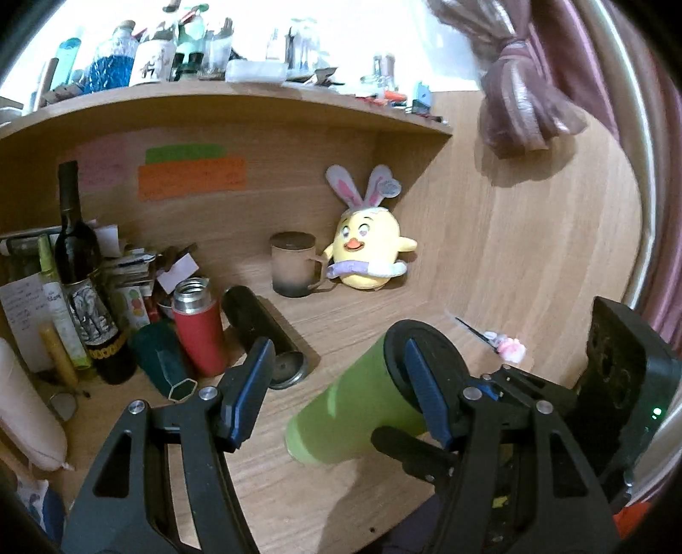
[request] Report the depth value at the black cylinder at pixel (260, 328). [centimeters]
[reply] 33.1
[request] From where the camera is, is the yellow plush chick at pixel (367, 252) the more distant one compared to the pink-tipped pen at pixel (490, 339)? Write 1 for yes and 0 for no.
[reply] 1
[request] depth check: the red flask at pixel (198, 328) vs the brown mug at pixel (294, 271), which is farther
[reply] brown mug
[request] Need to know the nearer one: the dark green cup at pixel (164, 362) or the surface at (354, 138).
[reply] dark green cup at pixel (164, 362)
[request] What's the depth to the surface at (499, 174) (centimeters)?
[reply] 36.5
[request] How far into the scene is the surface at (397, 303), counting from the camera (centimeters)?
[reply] 53.8
